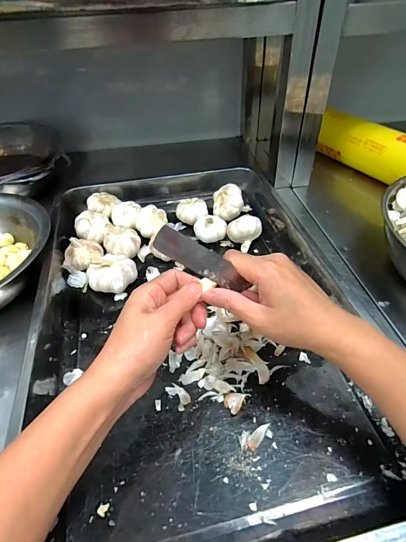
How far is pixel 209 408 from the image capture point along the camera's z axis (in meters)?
0.348

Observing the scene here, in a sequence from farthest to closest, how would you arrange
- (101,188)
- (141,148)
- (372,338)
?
(141,148), (101,188), (372,338)

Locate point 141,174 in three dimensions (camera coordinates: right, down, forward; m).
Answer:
(-0.167, -0.260, 0.857)

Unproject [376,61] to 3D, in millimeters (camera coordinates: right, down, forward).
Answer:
(748, -906, 1367)

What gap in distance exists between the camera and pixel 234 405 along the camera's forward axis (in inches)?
13.59

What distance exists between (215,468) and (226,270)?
19.2 cm

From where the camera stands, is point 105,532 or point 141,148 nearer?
point 105,532

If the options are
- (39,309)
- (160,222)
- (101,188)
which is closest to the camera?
(39,309)

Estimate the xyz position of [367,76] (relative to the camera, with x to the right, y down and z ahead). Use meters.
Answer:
(0.747, -0.884, 1.435)

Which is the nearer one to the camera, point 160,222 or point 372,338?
point 372,338

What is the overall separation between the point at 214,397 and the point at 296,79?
0.528 meters

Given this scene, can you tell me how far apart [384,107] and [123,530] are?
1775 mm

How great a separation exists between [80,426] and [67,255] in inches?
12.27

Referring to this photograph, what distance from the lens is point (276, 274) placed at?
10.72 inches

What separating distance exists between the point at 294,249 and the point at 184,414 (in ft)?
1.070

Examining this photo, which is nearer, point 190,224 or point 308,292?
point 308,292

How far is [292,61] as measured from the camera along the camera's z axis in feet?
1.728

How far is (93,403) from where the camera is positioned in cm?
23.7

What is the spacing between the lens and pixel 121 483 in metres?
0.300

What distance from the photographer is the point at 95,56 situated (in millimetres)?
1111

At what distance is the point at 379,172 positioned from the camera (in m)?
0.663

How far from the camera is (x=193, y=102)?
1.194 m

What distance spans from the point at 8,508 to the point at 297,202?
627mm
